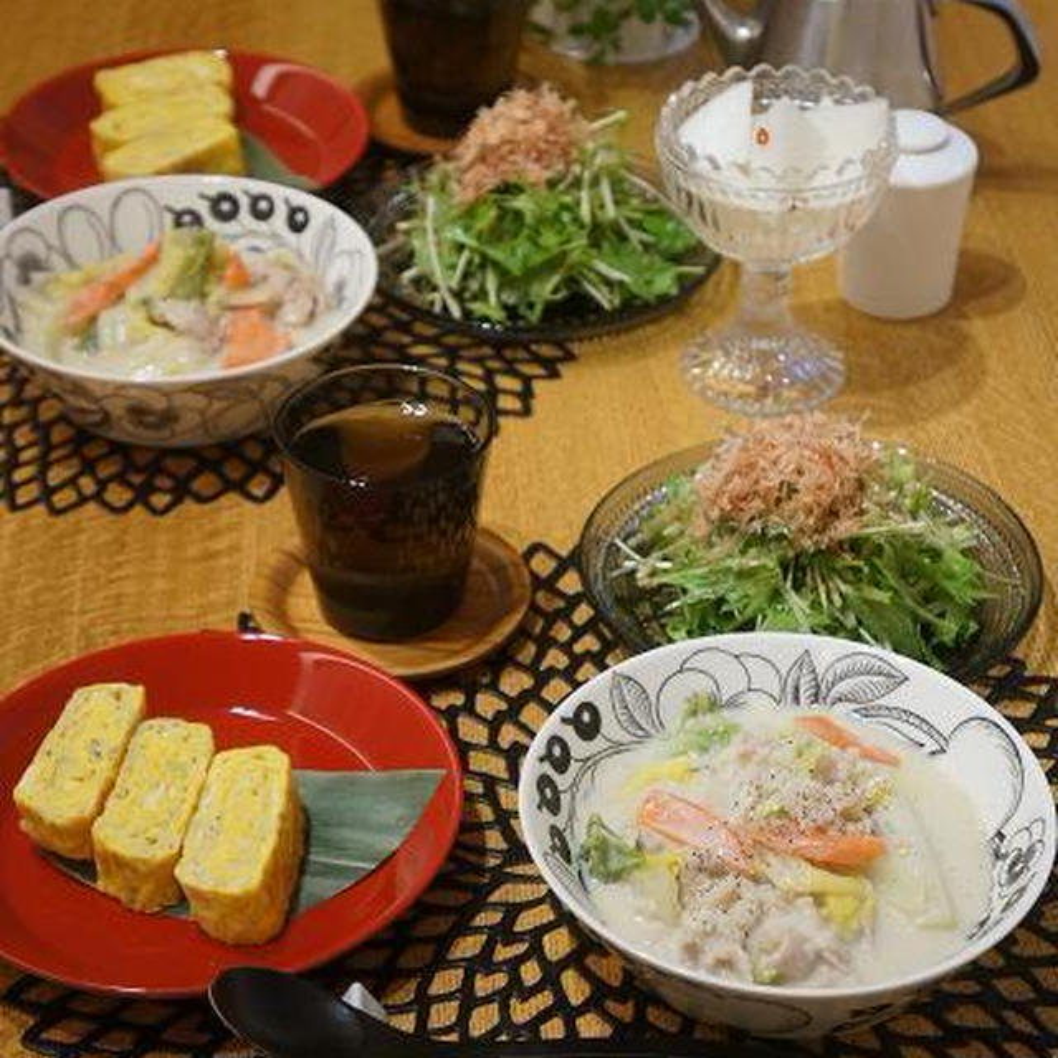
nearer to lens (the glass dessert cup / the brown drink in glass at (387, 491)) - The brown drink in glass.
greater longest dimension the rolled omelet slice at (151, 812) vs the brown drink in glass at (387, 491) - The brown drink in glass.
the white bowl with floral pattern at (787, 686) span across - 0.167 m.
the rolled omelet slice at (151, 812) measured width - 0.027 m.
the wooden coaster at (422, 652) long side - 0.098 m.
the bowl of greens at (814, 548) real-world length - 0.162 m.
